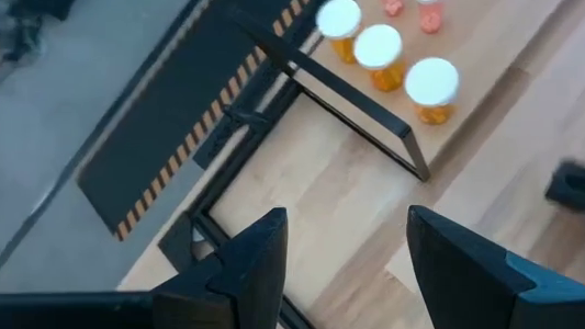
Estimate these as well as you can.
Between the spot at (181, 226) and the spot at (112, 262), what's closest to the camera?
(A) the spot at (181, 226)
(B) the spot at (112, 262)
(A) the spot at (181, 226)
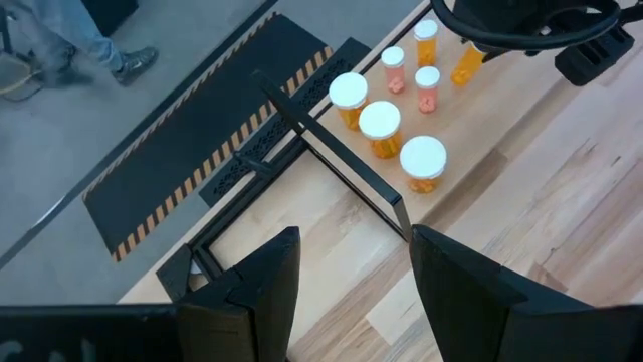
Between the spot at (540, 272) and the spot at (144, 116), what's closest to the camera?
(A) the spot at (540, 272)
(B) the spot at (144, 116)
(A) the spot at (540, 272)
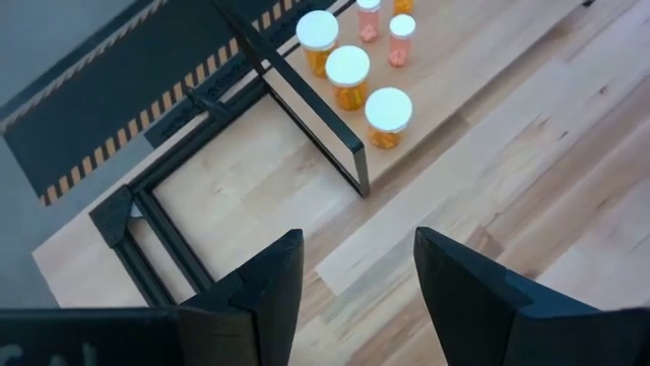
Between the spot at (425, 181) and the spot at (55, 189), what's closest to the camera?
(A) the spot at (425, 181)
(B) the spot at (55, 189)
(A) the spot at (425, 181)
